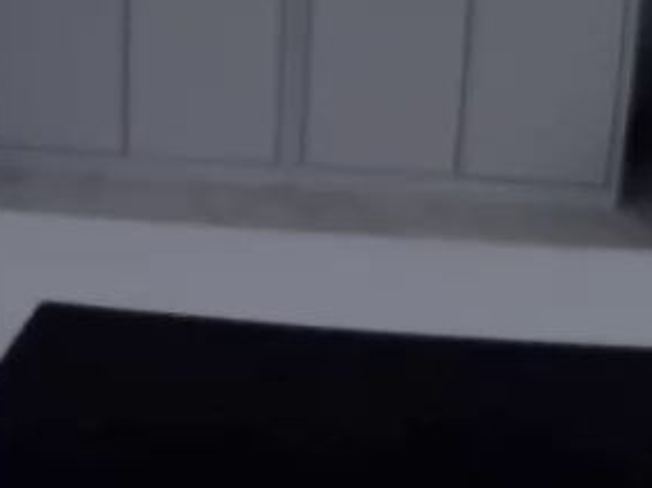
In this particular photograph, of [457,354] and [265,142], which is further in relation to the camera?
[265,142]

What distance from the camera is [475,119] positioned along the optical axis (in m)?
3.553

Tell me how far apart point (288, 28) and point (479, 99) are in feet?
1.897

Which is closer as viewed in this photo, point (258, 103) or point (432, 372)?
point (432, 372)

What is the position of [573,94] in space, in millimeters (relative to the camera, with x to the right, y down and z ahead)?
(707, -417, 3504)

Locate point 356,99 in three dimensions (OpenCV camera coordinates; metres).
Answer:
(0.088, -0.410, 3.562)

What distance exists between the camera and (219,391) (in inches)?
33.53

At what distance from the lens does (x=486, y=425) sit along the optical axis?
82.3 centimetres

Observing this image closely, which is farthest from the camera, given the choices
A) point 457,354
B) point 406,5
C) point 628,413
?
point 406,5

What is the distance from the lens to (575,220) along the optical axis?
3.491 m

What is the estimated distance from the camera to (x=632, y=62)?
3.469 meters

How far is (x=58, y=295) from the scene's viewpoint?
1021mm

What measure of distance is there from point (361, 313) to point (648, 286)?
27.9 cm

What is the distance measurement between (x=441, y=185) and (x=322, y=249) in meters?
2.483

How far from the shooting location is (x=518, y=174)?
141.54 inches

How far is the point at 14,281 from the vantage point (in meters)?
1.045

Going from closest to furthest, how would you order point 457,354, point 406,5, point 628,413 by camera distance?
point 628,413, point 457,354, point 406,5

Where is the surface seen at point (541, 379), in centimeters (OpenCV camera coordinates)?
(15.6, 9.9, 89.2)

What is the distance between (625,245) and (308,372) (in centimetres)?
257.6

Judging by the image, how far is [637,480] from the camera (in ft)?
2.482

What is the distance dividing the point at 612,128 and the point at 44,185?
1.649 metres

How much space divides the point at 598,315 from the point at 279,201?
8.301ft

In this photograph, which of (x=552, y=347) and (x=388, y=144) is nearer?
(x=552, y=347)
